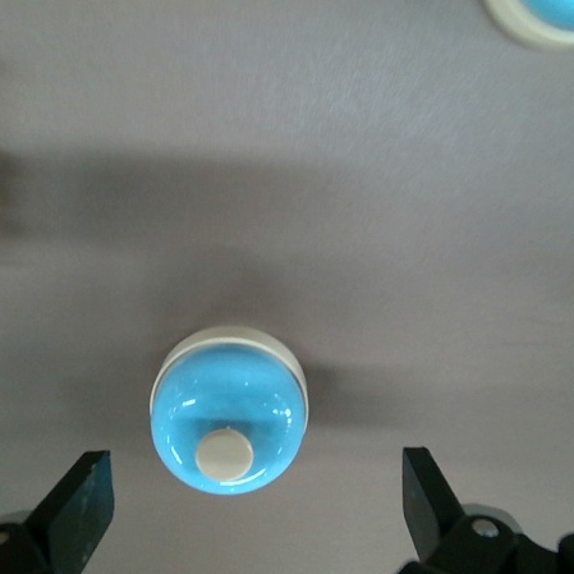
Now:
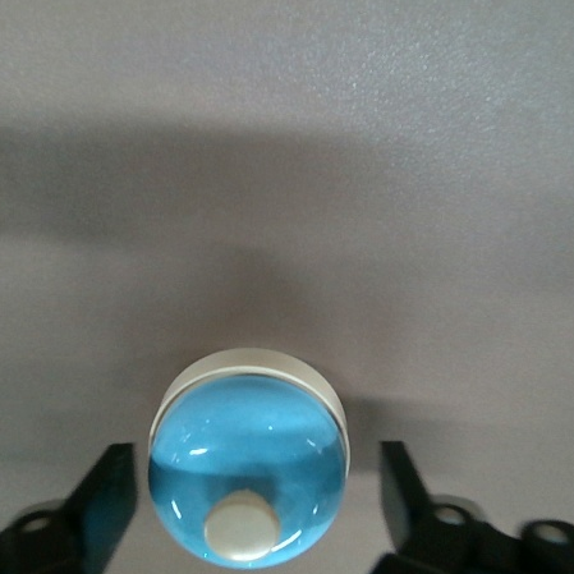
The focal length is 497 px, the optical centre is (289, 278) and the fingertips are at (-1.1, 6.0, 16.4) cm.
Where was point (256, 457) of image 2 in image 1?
[235, 405]
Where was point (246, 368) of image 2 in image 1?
[226, 339]
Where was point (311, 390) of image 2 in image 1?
[277, 356]
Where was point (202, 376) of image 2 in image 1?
[192, 346]
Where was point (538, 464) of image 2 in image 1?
[457, 413]
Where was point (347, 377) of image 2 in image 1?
[305, 347]
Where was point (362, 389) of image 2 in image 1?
[318, 355]
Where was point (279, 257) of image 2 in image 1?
[250, 254]
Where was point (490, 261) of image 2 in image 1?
[411, 254]
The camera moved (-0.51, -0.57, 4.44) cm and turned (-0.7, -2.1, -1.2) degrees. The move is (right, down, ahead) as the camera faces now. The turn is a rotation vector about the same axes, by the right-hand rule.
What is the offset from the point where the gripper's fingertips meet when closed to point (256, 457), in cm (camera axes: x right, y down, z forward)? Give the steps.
Match in image 1: (235, 405)
Lens distortion: small
With the camera's turn undone = (235, 405) rotated by (0.7, 2.1, 1.2) degrees = (251, 397)
Shift in y = 397 − 457 = -60 px
Pixels from centre = 397 − 278 = 119 px
Depth = (focal length × move down − pixels from centre × move ahead) / shift = (497 × (-0.57) − 119 × 4.44) / (-60) = (-283.29 − 528.36) / (-60) = -811.65 / (-60) = 13.5 cm
Right of the camera = (x − centre x) × depth / focal length = (256 − 289) × 13.5 / 497 = -0.9 cm
Down from the camera = (y − centre y) × depth / focal length = (457 − 278) × 13.5 / 497 = 4.9 cm
Offset = (right, down, depth) − fingertips = (-0.9, 4.9, 13.5) − (-1.1, 6.0, 16.4) = (0.2, -1.1, -2.9) cm
Would the fingertips close on that exact spot? maybe
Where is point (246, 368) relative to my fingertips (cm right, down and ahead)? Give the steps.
Match in image 1: (226, 339)
Lens distortion: small
With the camera's turn undone = (226, 339) rotated by (0.7, 2.1, 1.2) degrees = (243, 331)
Shift in y = 331 − 368 = -37 px
Pixels from centre = 331 − 278 = 53 px
Depth = (focal length × move down − pixels from centre × move ahead) / shift = (497 × (-0.57) − 53 × 4.44) / (-37) = (-283.29 − 235.32) / (-37) = -518.61 / (-37) = 14.0 cm
Right of the camera = (x − centre x) × depth / focal length = (246 − 289) × 14.0 / 497 = -1.2 cm
Down from the camera = (y − centre y) × depth / focal length = (368 − 278) × 14.0 / 497 = 2.5 cm
Offset = (right, down, depth) − fingertips = (-1.2, 2.5, 14.0) − (-1.1, 6.0, 16.4) = (-0.1, -3.5, -2.4) cm
Would the fingertips close on that exact spot? no
